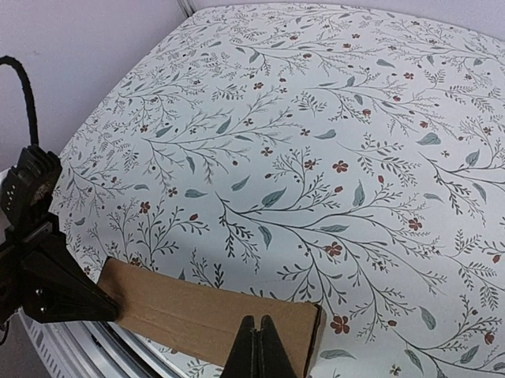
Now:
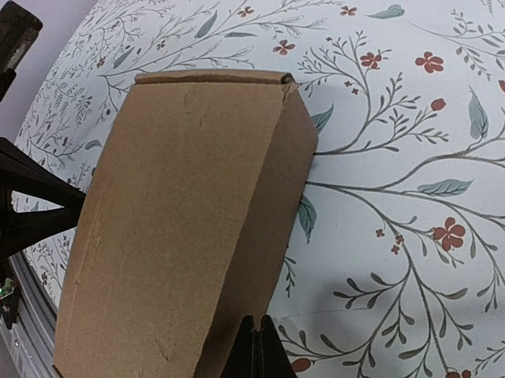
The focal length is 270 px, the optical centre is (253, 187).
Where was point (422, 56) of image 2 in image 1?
[337, 163]
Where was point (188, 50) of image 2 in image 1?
[211, 140]
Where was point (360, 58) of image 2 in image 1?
[304, 163]
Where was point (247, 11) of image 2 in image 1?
[249, 122]
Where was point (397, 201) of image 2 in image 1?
[309, 233]
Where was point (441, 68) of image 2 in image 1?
[345, 170]
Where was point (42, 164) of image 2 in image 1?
[89, 191]
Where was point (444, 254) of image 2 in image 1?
[330, 258]
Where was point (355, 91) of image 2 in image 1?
[297, 181]
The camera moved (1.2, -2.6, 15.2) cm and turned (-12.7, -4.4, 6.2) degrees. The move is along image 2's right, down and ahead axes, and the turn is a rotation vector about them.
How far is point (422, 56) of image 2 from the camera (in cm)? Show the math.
Match in image 1: (337, 163)
Lens distortion: too large to triangulate
Estimated depth ≈ 12.2 cm
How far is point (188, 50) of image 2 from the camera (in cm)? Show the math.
Match in image 1: (211, 140)
Lens distortion: too large to triangulate
Estimated depth ≈ 20.0 cm
